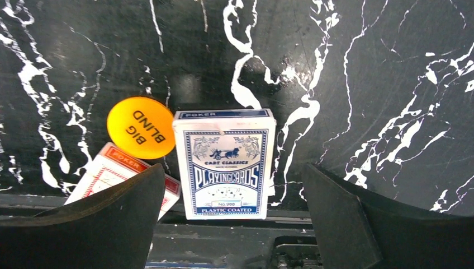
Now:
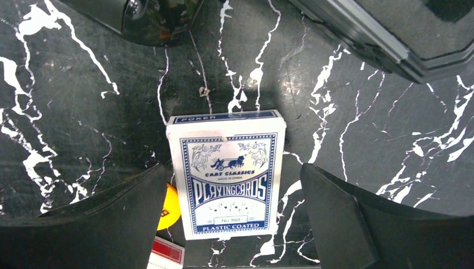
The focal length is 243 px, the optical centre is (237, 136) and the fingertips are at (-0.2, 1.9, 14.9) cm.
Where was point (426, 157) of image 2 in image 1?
[440, 85]
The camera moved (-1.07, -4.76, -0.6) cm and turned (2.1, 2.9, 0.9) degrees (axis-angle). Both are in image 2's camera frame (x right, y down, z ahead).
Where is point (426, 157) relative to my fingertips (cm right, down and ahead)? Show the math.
Same point in image 1: (440, 85)
Lens distortion: small
Corrected for the turn = (440, 85) rotated by (-2.1, -2.9, -0.9) degrees = (418, 93)
Disparity in y = 93 − 157 = -64 px
Pixels from centre = 93 − 136 = -43 px
Depth = (focal length × move down − pixels from centre × move ahead) / disparity = (243 × (-4.76) − (-43) × (-0.6)) / (-64) = (-1156.68 − 25.8) / (-64) = -1182.48 / (-64) = 18.5 cm
Right of the camera ≈ 14.6 cm
Down from the camera ≈ 1.6 cm
Offset = (right, down, depth) − fingertips = (14.6, 1.6, 18.5) − (-0.2, 1.9, 14.9) = (14.8, -0.3, 3.6) cm
Between the fingers? no
